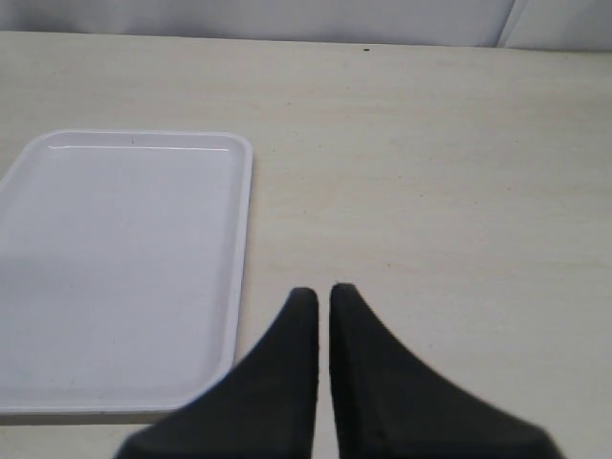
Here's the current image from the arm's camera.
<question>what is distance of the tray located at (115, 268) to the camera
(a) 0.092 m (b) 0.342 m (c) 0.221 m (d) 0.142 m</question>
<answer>(b)</answer>
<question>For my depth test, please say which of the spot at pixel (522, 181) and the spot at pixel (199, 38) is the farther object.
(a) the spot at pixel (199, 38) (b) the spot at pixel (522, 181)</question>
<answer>(a)</answer>
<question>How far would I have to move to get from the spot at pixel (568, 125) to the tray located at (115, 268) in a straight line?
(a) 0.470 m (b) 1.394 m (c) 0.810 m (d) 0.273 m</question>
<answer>(a)</answer>
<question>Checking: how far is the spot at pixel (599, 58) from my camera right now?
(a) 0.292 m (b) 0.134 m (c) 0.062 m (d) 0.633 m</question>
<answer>(d)</answer>
